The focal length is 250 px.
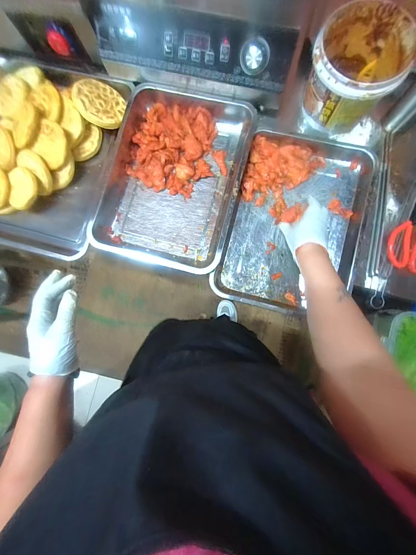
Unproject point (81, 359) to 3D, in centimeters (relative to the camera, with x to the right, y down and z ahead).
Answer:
(-71.4, 46.4, 141.9)

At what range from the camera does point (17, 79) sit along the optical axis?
1.991ft

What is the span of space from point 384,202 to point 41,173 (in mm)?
768

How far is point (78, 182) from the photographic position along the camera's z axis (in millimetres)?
630

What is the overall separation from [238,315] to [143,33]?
113.1cm

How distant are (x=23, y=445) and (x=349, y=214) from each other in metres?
0.69

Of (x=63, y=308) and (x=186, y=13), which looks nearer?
(x=63, y=308)

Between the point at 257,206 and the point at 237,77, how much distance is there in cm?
26.3

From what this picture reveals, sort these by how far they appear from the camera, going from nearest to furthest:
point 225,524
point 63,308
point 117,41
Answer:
point 225,524 → point 63,308 → point 117,41

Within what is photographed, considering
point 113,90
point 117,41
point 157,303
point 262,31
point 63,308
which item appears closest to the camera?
point 63,308

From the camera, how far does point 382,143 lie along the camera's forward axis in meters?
0.59

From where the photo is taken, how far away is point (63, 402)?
357 millimetres

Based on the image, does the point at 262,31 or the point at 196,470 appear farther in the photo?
the point at 262,31

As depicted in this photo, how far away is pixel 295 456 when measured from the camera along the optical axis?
0.557 ft

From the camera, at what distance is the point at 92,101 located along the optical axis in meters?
0.58

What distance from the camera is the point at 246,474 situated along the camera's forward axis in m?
0.16

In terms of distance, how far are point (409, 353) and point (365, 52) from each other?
657mm

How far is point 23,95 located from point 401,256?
3.085 ft

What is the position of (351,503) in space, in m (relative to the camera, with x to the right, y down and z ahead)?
(0.085, 0.133, 0.148)

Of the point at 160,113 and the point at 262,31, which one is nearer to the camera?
the point at 262,31

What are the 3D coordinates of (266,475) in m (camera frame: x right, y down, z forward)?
(0.037, 0.124, 0.157)

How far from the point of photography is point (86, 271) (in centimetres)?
152.1

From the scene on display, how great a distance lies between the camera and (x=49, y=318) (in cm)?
36.5
